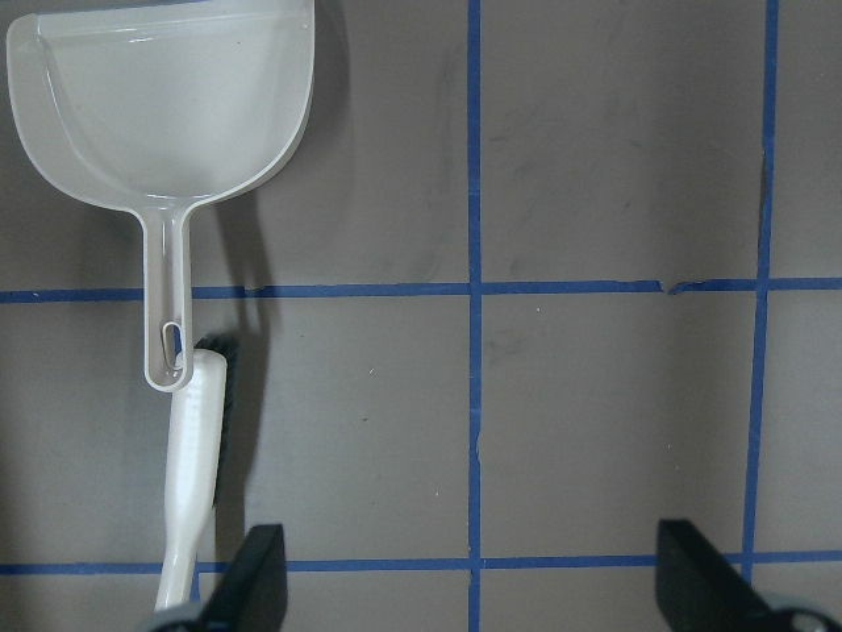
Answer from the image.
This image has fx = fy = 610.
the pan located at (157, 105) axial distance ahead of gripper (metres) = 0.34
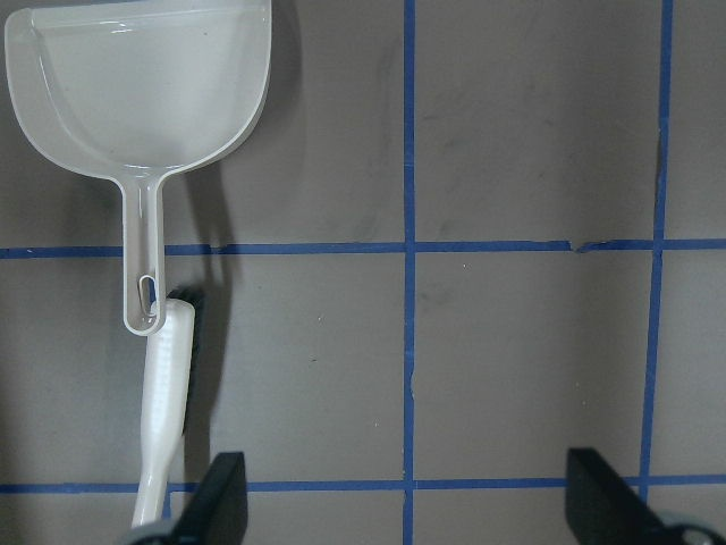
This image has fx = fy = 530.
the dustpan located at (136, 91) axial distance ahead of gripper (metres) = 0.34
